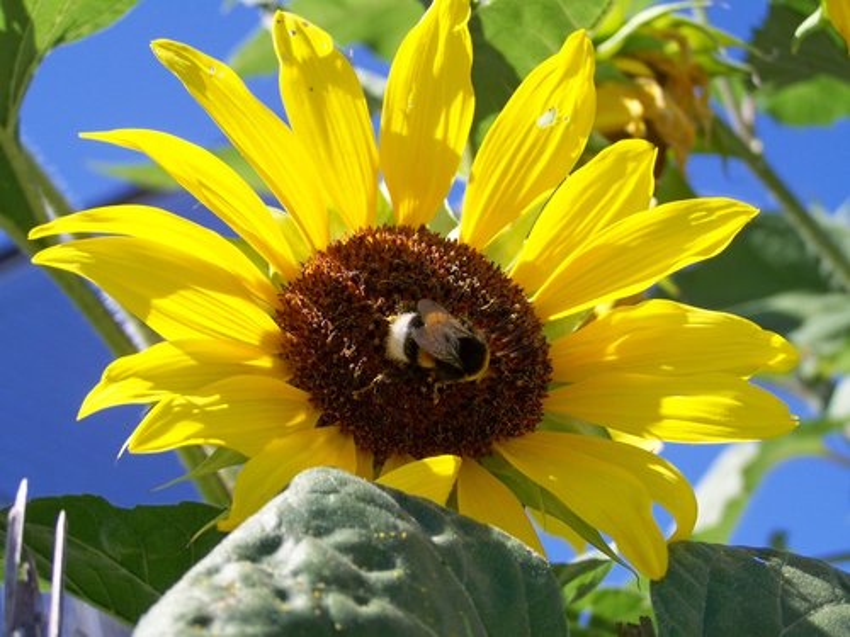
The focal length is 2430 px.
- Let me know the depth of the sunflower center disc.
- Around 406 mm.
- Let me know the depth of the yellow flower at [657, 97].
- Around 488 mm.
- Let me know the depth of the yellow petal at [675, 406].
- Around 408 mm.
- Let me know the depth of the spot at [327, 369].
- Around 405 mm.
- Let me know the depth of the spot at [181, 342].
- Around 387 mm.
- Let me know the depth of the bumblebee.
- Around 393 mm.
- How far does the spot at [524, 141] lie from the point of view of this shot?
- 419 mm from the camera.
- Find the distance between the spot at [352, 264] and the camera.
- Roughly 416 mm.
